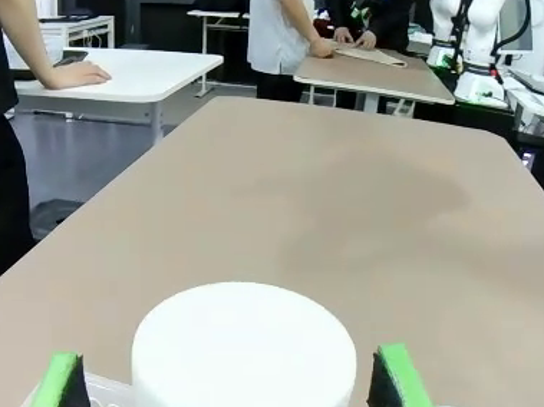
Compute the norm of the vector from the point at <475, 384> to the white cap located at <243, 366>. Around 29.5 cm.
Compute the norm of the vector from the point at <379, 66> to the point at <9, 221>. Around 174.1 cm.
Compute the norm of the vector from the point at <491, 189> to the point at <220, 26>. Around 434.3 cm.
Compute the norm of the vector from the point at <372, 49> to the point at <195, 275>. Around 228.0 cm.
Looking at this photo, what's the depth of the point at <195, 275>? Around 44.8 cm.
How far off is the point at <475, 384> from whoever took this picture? Around 34.9 cm.
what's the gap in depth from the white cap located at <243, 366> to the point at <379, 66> Around 211.8 cm.
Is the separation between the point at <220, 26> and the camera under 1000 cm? Yep.
